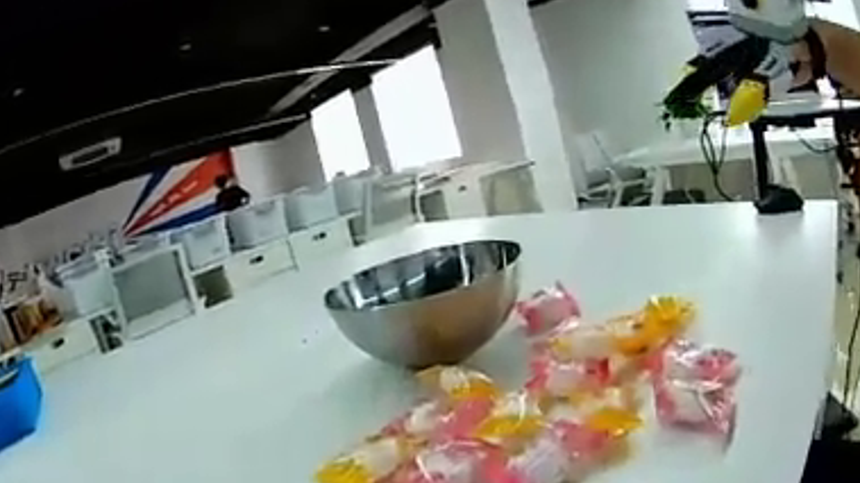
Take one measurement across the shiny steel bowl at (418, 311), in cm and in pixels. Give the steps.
Actual size ≈ 15.4 cm
Edge pixels: (342, 328), (515, 290)
Size in the image = sqrt((515 - 342)^2 + (328 - 290)^2) = 177 px
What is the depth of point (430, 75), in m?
5.01
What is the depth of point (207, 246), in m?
2.28
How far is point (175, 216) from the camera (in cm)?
590.8
